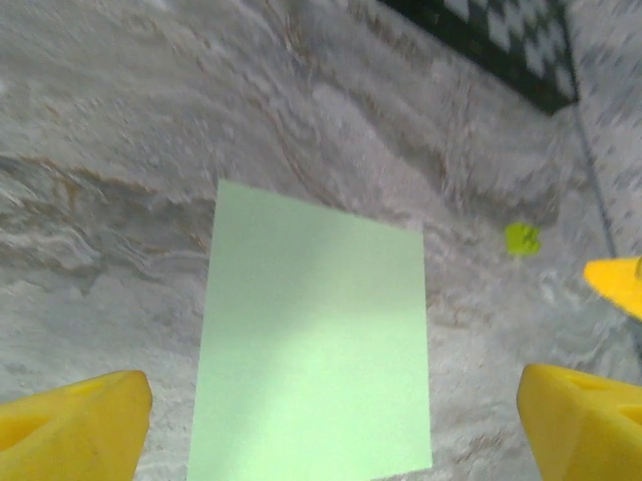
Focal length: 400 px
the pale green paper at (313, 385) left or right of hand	Left.
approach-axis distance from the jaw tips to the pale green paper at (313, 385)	0.132 m.
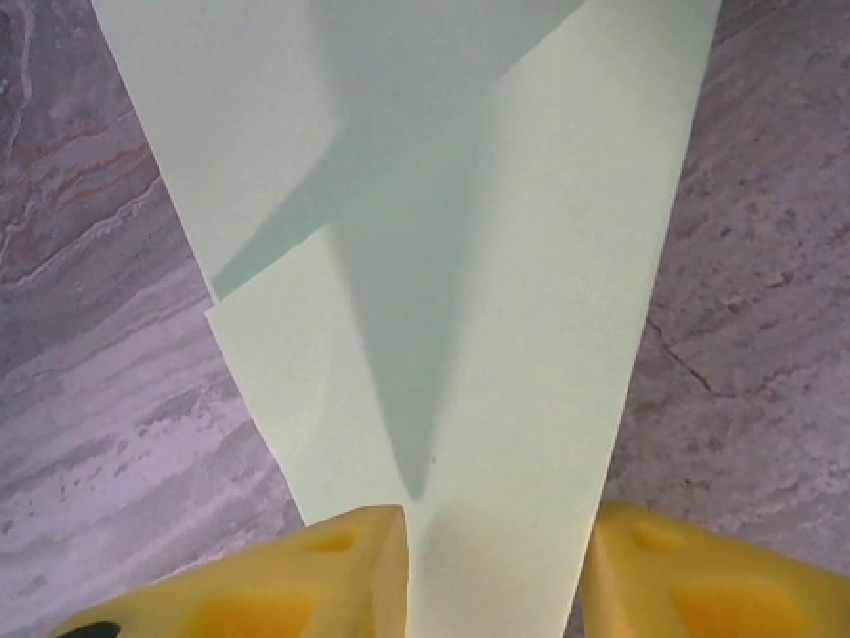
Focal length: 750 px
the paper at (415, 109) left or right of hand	Left.
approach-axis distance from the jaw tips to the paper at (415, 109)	0.043 m.
